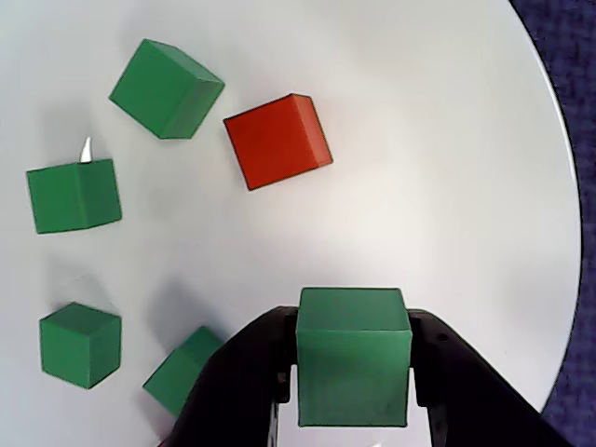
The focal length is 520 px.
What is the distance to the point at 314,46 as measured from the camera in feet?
0.501

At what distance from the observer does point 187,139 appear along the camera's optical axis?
165mm

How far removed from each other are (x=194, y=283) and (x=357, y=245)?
0.060m

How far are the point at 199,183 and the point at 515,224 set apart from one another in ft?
0.341

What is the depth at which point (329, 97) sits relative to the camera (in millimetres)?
155

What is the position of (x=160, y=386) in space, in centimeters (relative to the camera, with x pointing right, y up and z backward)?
(-6.0, -5.7, -15.8)

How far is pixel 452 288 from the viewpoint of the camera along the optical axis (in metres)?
0.160

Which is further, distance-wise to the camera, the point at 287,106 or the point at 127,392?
the point at 127,392

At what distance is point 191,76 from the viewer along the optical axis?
0.136 metres

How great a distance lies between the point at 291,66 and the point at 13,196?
0.141 meters

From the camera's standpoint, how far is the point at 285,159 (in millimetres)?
139

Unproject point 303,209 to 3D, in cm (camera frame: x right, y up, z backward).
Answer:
(-1.0, 0.4, -16.2)

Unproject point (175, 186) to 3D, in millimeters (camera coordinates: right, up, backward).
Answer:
(-55, 12, -168)

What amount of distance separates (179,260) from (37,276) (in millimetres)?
80

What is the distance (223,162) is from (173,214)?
2.7 centimetres

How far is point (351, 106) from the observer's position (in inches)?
6.08

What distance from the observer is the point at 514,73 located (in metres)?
0.145

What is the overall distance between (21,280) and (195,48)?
13.4cm

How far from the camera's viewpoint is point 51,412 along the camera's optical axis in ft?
0.655
